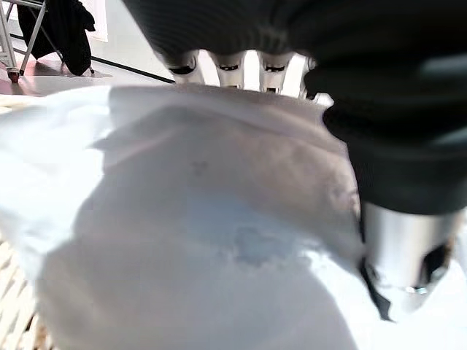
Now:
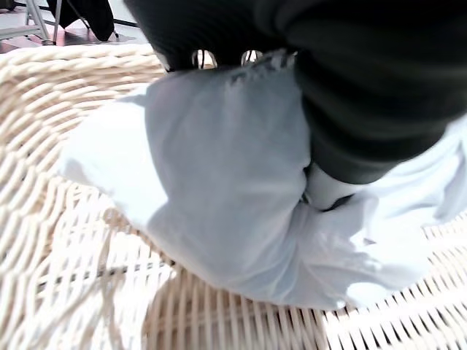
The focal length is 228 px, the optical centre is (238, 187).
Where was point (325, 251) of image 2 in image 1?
out of view
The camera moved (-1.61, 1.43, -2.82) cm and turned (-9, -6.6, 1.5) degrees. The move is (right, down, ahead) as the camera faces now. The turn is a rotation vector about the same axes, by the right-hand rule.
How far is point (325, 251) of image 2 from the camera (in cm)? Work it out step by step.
In image 1: out of view, so can't triangulate
Estimated depth ≈ 9.2 cm
